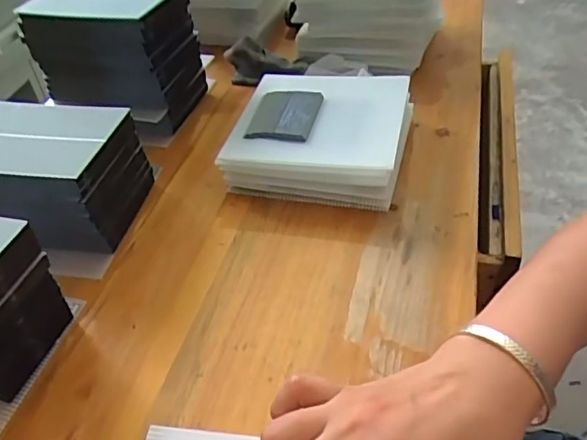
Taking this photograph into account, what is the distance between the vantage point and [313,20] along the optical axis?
63.9 cm

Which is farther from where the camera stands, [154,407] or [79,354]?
[79,354]

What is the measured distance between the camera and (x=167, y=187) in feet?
1.766

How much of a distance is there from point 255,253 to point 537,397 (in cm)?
25.0

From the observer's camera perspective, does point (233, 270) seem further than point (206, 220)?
No

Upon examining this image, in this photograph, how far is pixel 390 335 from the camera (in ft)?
1.288

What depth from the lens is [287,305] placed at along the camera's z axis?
0.422m

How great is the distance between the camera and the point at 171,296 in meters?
0.437

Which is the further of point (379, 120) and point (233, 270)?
point (379, 120)

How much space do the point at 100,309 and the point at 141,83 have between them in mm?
259

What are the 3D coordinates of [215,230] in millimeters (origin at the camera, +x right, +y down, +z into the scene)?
(-73, 10, 489)

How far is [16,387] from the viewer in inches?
14.64

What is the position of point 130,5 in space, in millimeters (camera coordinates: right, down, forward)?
(-186, -245, 584)

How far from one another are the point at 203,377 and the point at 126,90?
1.135ft

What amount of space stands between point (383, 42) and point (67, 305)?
0.469 m

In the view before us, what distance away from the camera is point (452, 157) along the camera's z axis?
532mm

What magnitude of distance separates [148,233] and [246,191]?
0.103 m

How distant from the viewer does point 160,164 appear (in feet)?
1.843

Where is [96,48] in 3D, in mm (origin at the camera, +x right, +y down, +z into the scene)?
(-210, -183, 544)

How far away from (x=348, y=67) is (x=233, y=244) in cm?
31.2

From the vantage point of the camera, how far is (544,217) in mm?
1469

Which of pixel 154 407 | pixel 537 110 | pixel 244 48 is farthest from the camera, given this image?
pixel 537 110

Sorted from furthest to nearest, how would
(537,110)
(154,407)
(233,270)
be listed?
1. (537,110)
2. (233,270)
3. (154,407)
